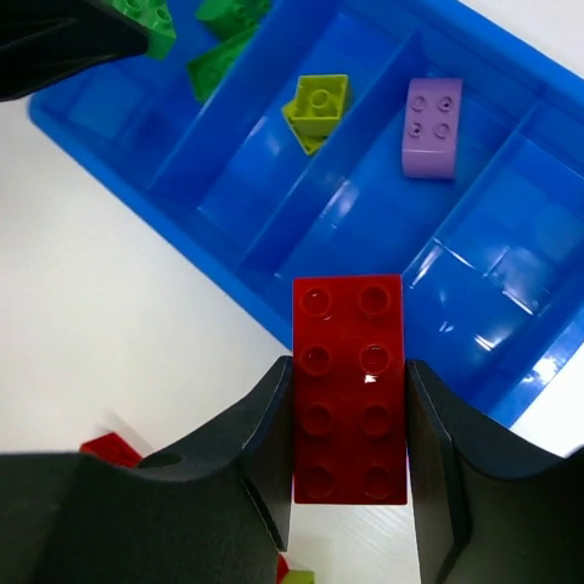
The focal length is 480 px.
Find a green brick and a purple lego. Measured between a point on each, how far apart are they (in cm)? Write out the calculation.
Green brick: at (152, 18), depth ≈ 24.4 cm
Purple lego: at (433, 97), depth ≈ 28.3 cm
Offset across the image ≈ 15.3 cm
Depth offset = 28.3 - 24.4 = 3.9 cm
Straight-line distance = √(offset across the image² + depth offset²) = √(15.3² + 3.9²) = 15.8 cm
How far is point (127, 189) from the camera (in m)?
0.283
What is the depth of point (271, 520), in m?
0.091
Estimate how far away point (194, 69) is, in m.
0.351
